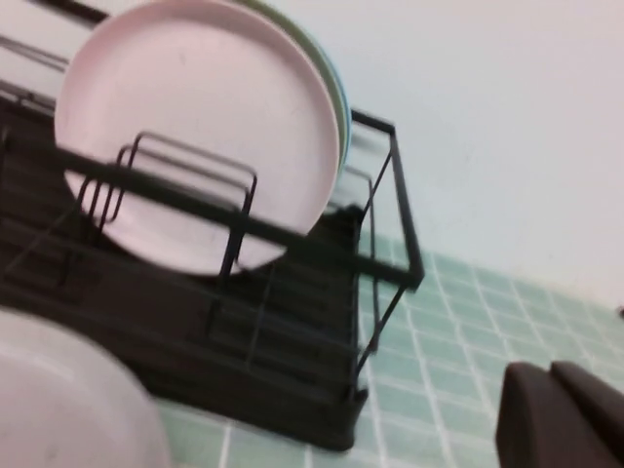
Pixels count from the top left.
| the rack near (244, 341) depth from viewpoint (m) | 0.38 |
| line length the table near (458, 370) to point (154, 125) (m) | 0.29 |
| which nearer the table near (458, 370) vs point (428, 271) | table near (458, 370) |
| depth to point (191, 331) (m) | 0.37 |
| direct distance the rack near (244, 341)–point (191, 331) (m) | 0.03 |
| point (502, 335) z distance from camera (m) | 0.53 |
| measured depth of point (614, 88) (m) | 0.52 |
